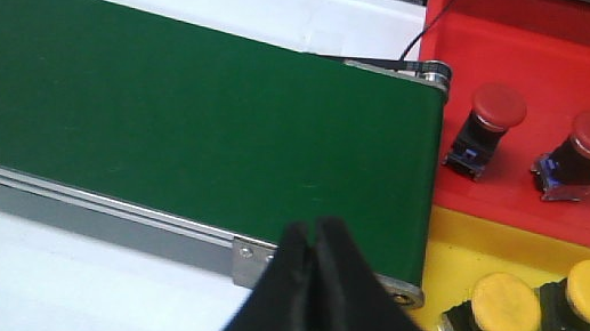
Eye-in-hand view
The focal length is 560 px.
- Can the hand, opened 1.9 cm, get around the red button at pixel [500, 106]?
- No.
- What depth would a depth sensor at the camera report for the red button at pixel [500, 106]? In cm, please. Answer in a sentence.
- The distance between the camera and the red button at pixel [500, 106] comes out to 38.8 cm.
